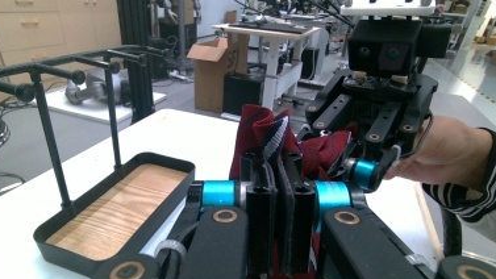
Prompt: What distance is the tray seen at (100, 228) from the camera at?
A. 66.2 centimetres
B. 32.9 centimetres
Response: B

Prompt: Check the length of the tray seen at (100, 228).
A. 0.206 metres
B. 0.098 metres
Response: A

